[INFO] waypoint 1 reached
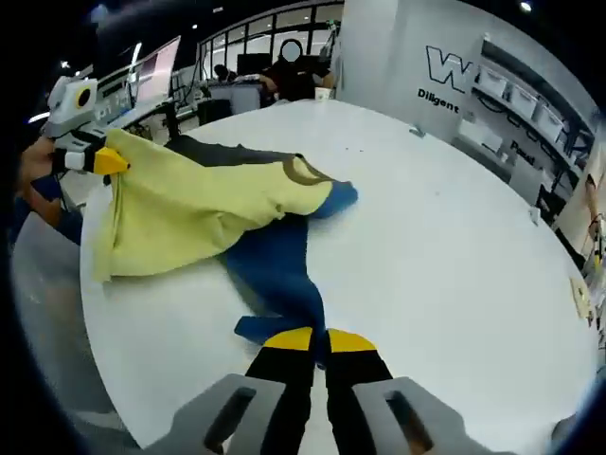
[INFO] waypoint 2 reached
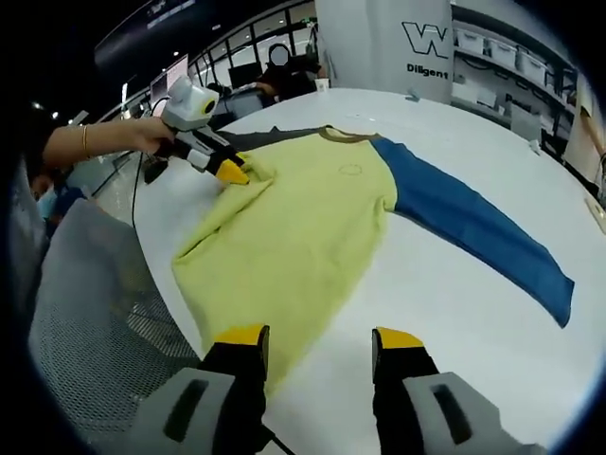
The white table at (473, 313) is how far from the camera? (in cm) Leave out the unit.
12.8
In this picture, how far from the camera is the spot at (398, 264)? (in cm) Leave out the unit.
17.7
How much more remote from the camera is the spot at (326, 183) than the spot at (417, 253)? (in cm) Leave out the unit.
8.5
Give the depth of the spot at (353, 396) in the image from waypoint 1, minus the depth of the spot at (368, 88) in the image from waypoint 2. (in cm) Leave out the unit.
-194.4
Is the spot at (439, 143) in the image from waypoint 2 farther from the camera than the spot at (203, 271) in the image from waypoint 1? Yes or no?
Yes
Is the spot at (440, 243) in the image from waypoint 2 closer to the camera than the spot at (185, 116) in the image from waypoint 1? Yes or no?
Yes
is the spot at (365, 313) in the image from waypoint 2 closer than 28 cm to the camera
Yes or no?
Yes
